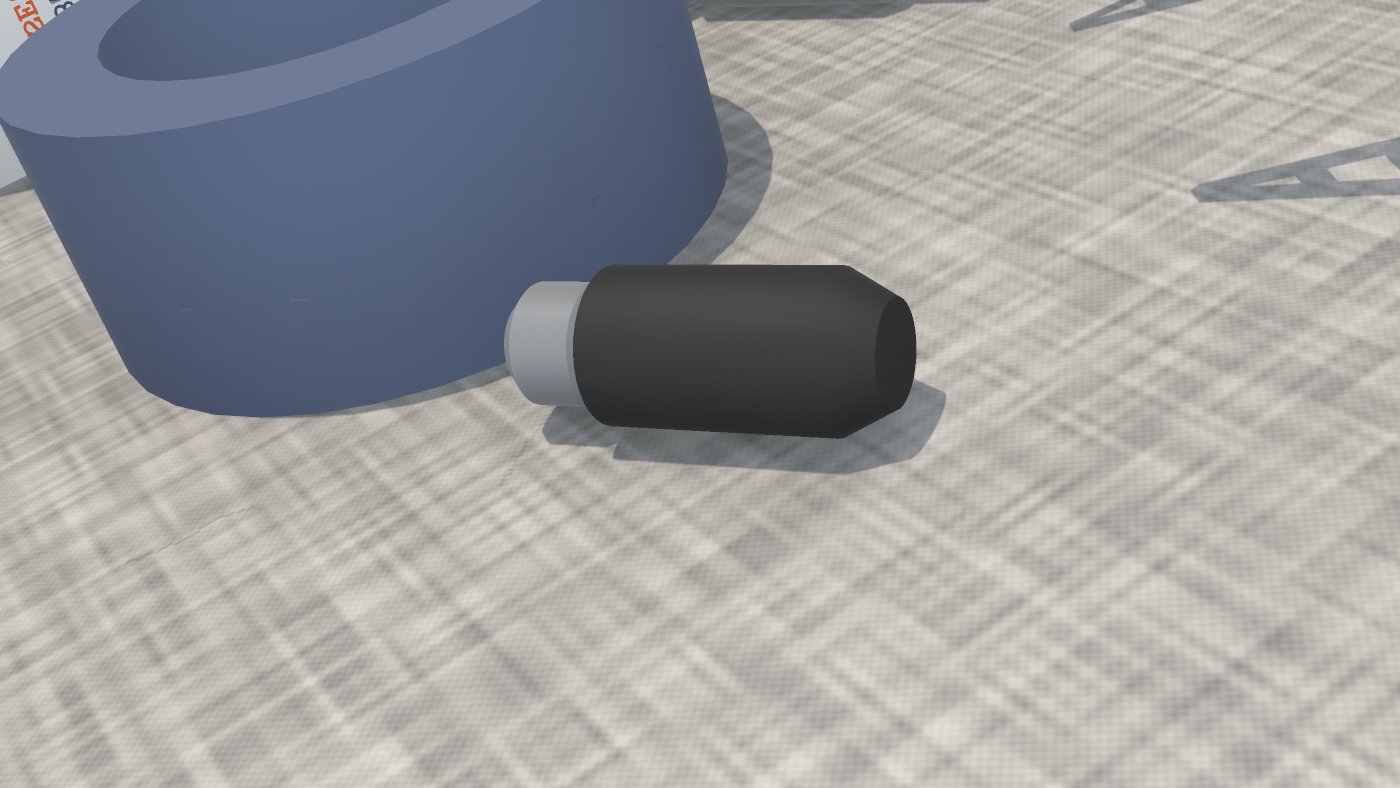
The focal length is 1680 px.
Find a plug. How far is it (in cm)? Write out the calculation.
Location: (717, 348)
Opposite edges: (504, 349), (915, 352)
Span in the image = √((915 − 504)² + (352 − 349)²) = 411 px
Real span ≈ 5.4 cm
Distance = focal length × real span / span in the image = 1680 × 5.4 / 411 = 22.1 cm
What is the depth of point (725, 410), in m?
0.208
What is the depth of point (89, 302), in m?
0.307
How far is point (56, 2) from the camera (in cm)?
36.4
